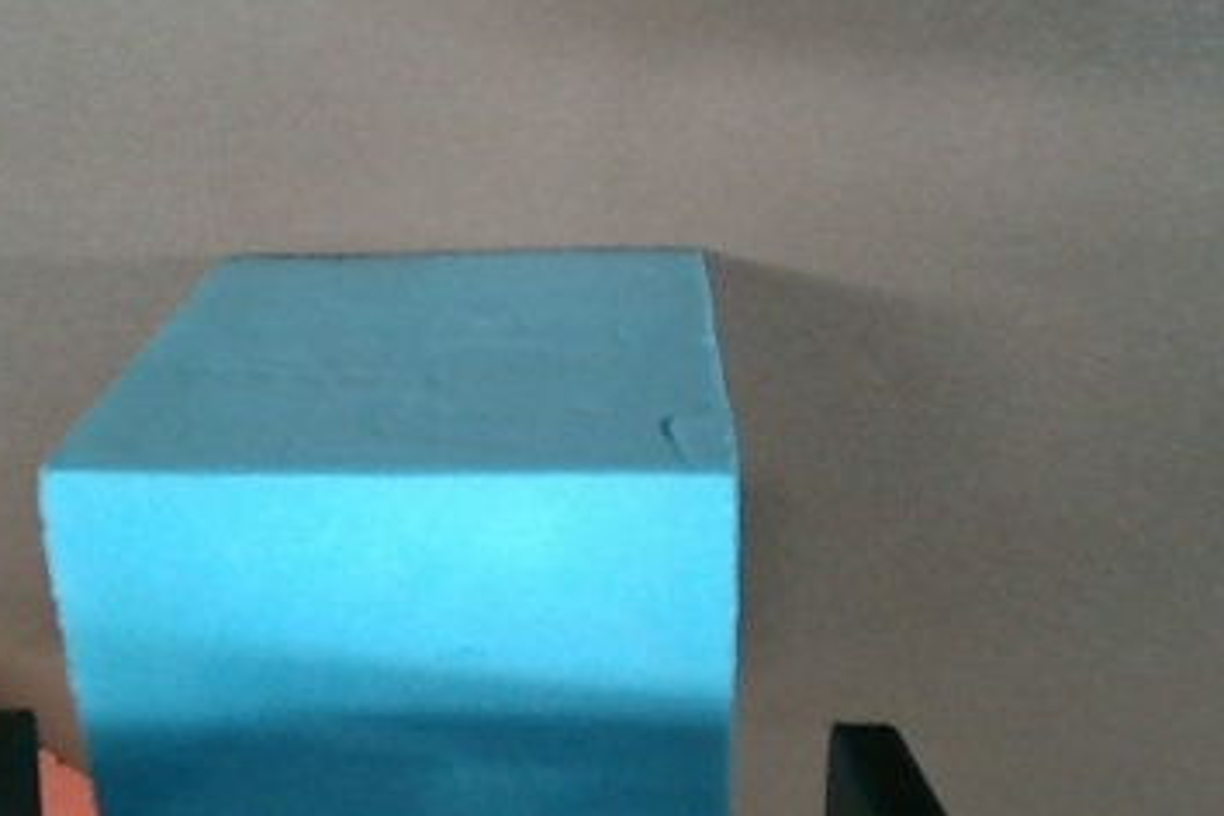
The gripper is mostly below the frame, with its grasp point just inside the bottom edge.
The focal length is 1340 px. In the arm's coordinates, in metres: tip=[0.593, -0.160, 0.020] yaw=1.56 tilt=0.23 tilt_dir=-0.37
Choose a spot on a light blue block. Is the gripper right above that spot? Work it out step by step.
Light blue block: pixel (395, 513)
Where the gripper would land: (435, 791)
Offset right in the picture ≈ 0.003 m
Offset up in the picture ≈ 0.054 m
Picture right, in the arm's axes = (cos(yaw), sin(yaw)) = (cos(1.56), sin(1.56)) = (0.011, 1.000)
Picture up, in the arm's axes = (-sin(yaw), cos(yaw)) = (-1.000, 0.011)
Move = offset right · picture right + offset up · picture up = 0.003 · (0.011, 1.000) + 0.054 · (-1.000, 0.011) = (-0.054, 0.004) m
Goal = tip + move = (0.593, -0.160) + (-0.054, 0.004) = (0.539, -0.156) m
Length of the move = √((-0.054)² + 0.004²) = 0.054 m
Lined up (within 0.02 m)? 0.054 ≥ 0.02, so no
